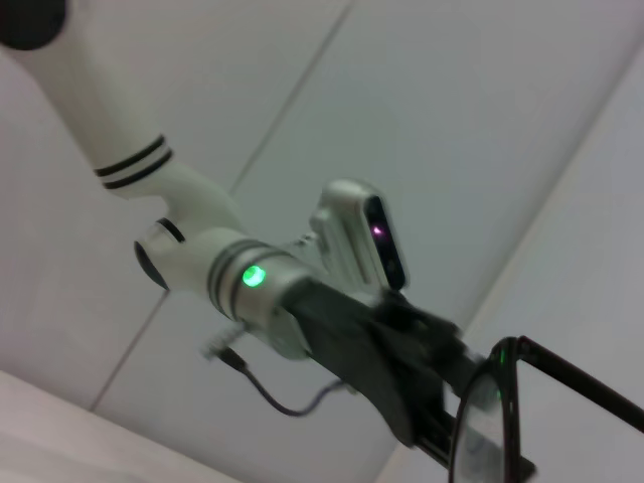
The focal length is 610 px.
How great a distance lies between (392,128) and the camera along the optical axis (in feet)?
2.531

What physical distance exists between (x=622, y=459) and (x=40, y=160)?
0.658 m

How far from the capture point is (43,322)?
695 mm

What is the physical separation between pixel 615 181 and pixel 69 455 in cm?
69.0

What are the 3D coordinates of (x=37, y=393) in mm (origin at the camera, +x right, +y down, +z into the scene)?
(-320, 166, 677)

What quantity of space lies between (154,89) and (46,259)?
22.5 centimetres

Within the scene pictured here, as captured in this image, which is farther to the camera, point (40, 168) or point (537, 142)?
point (537, 142)

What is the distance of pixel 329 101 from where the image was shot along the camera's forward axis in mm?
742

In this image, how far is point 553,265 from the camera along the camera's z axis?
0.782 m

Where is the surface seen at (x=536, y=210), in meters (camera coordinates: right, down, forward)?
(0.291, -0.046, 0.857)

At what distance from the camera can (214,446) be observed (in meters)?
0.780

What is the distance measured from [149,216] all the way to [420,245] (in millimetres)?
350

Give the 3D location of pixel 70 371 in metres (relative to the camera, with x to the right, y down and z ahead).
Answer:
(-0.299, 0.149, 0.713)

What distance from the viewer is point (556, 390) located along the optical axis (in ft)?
2.205

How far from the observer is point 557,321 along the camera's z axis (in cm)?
72.5

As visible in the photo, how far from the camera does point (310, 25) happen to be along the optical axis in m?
0.715

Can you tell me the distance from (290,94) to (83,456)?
1.483 feet

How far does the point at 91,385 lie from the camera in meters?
0.722

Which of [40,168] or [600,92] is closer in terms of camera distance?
[40,168]

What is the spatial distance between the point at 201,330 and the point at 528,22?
567 mm
